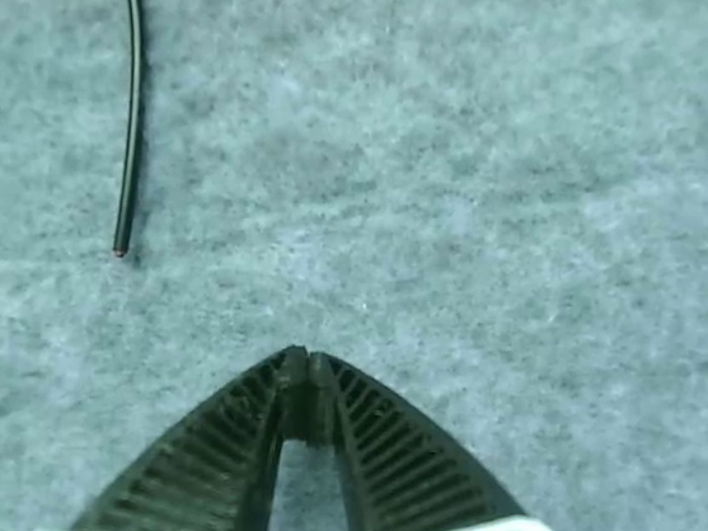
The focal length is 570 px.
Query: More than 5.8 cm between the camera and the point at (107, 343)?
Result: Yes.
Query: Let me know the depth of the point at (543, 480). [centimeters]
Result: 12.2
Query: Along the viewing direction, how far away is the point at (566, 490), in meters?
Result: 0.121
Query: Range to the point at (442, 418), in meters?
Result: 0.125
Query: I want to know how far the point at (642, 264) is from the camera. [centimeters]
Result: 12.6
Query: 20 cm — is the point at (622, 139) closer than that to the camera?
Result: Yes.
